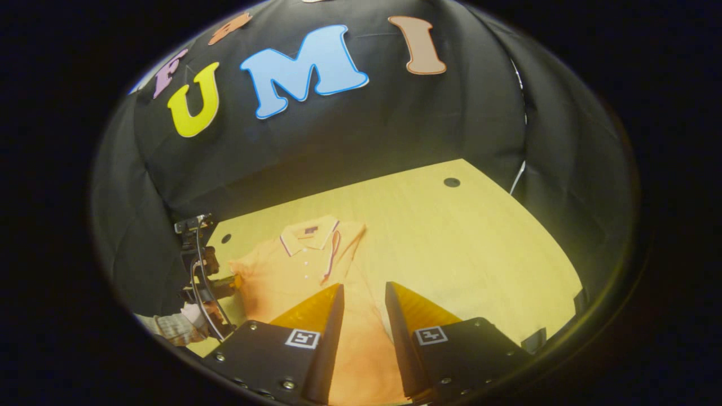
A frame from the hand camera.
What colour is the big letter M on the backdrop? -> The letter M is light blue.
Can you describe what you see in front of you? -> I see a collared shirt laid out on a pale table, with my two gripper fingers reaching over it. Behind the table hangs dark fabric decorated with large colourful letters, and another mechanical device is at the left edge of the table.
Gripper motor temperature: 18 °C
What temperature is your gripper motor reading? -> My gripper motor temperature reads 18 °C.
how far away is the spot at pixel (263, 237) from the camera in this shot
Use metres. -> Roughly 0.549 m
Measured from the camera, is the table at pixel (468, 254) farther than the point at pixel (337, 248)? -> No
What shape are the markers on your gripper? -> They are square.
